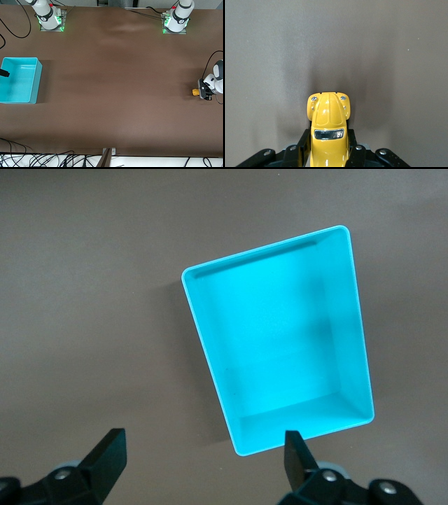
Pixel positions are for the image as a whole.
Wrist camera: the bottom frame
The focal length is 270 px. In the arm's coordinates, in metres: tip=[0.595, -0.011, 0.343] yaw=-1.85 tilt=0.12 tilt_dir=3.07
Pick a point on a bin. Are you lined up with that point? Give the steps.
Bin: at (280, 344)
Spot straight below the gripper: (213, 329)
Error right in the picture: about 0.121 m
Error up in the picture: about -0.030 m
Picture right, in the arm's axes = (cos(yaw), sin(yaw)) = (cos(-1.85), sin(-1.85)) = (-0.276, -0.961)
Picture up, in the arm's axes = (-sin(yaw), cos(yaw)) = (0.961, -0.276)
Move = error right * picture right + error up * picture up = 0.121 * (-0.276, -0.961) + (-0.030) * (0.961, -0.276) = (-0.062, -0.108) m
New position = tip + move = (0.595, -0.011) + (-0.062, -0.108) = (0.533, -0.119) m
Distance to move = sqrt((-0.062)^2 + (-0.108)^2) = 0.125 m
Lined up (within 0.02 m)? 0.125 >= 0.02, so no
